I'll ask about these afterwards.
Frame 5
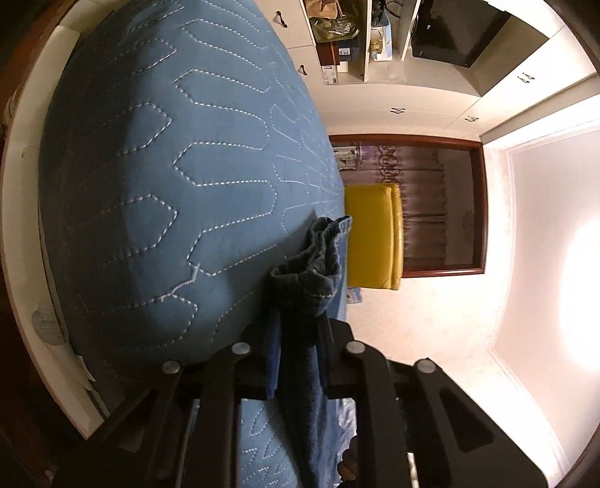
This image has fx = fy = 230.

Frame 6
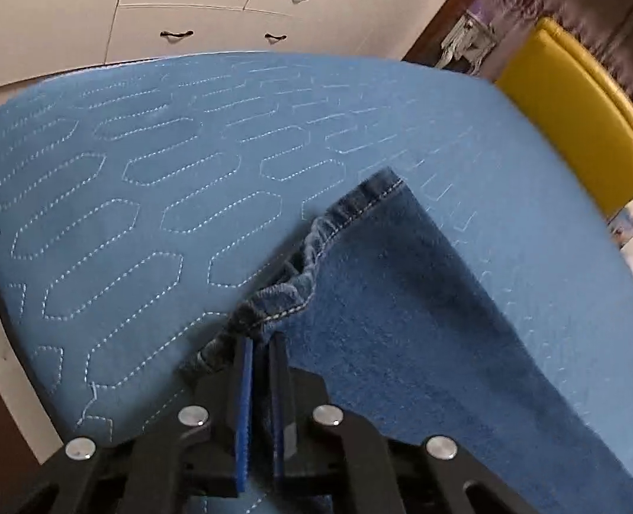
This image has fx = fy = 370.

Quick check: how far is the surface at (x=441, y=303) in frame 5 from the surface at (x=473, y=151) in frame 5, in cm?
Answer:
202 centimetres
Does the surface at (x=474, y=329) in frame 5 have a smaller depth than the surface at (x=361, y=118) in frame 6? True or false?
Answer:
False
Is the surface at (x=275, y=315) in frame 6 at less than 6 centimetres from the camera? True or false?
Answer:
False
